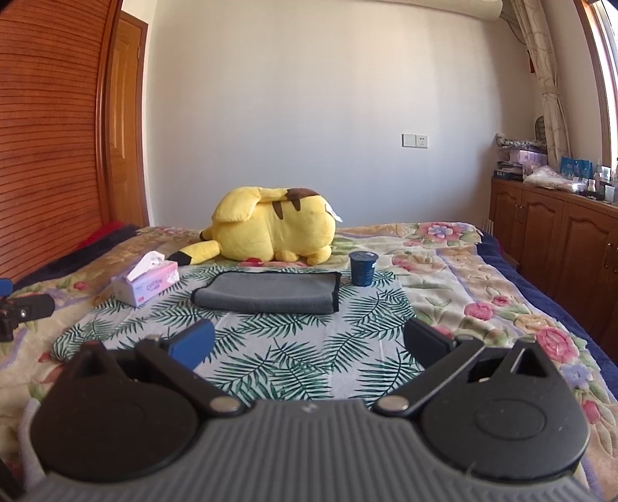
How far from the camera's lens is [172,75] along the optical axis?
1594mm

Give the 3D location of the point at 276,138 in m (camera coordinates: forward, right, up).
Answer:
(1.710, -0.222, 0.737)

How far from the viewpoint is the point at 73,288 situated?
1.847 ft

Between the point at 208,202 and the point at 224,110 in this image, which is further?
the point at 208,202

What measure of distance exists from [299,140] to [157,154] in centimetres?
106.9

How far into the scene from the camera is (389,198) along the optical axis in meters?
1.76

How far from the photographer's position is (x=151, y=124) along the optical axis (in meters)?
1.72

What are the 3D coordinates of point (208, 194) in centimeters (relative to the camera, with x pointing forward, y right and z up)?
(187.3, -71.4, 41.2)

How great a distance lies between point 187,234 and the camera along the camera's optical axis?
1085 millimetres

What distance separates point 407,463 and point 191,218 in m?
2.12

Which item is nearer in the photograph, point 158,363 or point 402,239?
point 158,363

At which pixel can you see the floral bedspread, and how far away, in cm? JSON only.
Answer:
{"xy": [483, 294], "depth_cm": 60.7}

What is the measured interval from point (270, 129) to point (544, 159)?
5.784 ft

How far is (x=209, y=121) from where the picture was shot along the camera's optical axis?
5.569ft

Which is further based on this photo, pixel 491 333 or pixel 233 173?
pixel 233 173

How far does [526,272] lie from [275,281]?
1421 millimetres

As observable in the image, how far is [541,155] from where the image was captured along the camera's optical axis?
4.102 ft

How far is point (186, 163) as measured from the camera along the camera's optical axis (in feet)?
5.93
